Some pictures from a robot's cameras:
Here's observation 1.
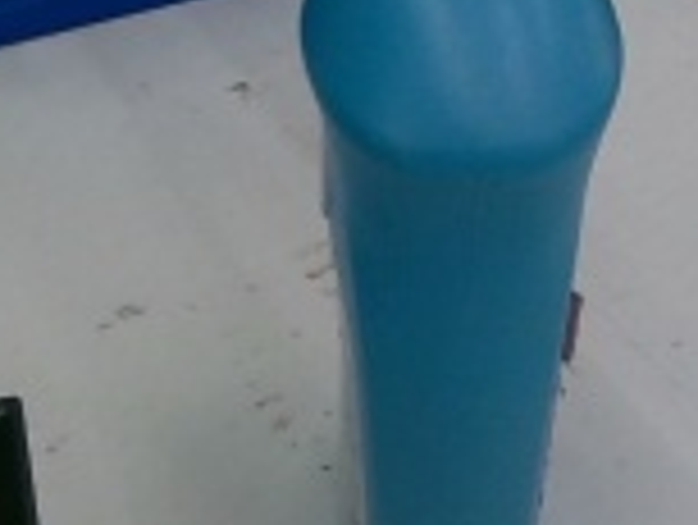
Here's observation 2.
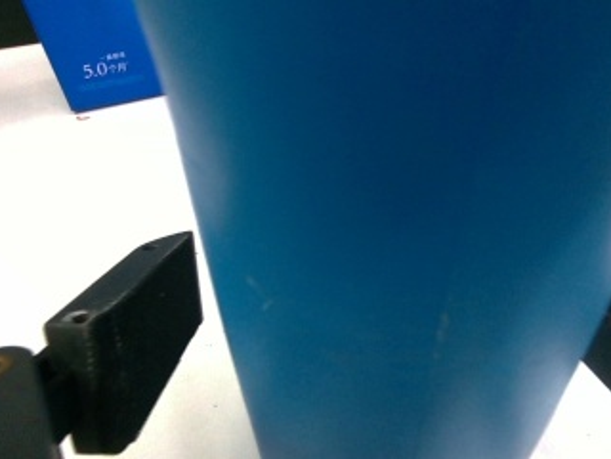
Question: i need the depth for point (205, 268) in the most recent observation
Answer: 210 millimeters.

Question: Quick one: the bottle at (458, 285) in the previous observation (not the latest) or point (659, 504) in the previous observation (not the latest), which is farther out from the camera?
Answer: Point (659, 504) in the previous observation (not the latest).

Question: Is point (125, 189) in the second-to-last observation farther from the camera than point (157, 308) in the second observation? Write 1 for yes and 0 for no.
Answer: 1

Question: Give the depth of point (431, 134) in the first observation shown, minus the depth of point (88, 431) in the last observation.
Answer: 76 millimeters.

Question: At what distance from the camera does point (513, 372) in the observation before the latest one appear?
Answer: 174 millimeters.

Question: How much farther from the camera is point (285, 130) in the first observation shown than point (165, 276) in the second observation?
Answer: 341 millimeters.

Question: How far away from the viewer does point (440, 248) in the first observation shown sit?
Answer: 156 millimeters.

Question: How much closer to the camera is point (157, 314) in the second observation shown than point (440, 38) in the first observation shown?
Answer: 60 millimeters.

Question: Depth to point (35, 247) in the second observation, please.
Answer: 225 millimeters.

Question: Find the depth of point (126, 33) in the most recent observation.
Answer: 326 millimeters.

